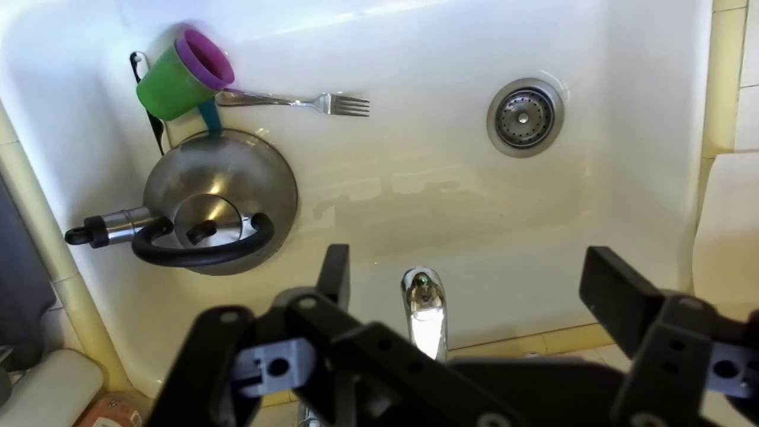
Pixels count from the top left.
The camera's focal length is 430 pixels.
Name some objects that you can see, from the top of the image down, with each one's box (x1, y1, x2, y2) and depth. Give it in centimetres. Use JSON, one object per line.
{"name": "white sink", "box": [0, 0, 711, 396], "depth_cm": 64.8}
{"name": "green cup", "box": [136, 29, 234, 120], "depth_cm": 51.0}
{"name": "purple cup", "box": [175, 29, 235, 91], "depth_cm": 54.2}
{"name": "metal sink drain strainer", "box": [487, 78, 563, 157], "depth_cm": 62.8}
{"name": "silver fork", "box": [215, 89, 369, 117], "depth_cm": 59.5}
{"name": "stainless steel kettle", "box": [65, 130, 298, 275], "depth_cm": 51.2}
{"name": "white paper towel", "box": [693, 153, 759, 304], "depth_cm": 50.5}
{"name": "chrome faucet", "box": [401, 266, 448, 361], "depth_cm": 29.4}

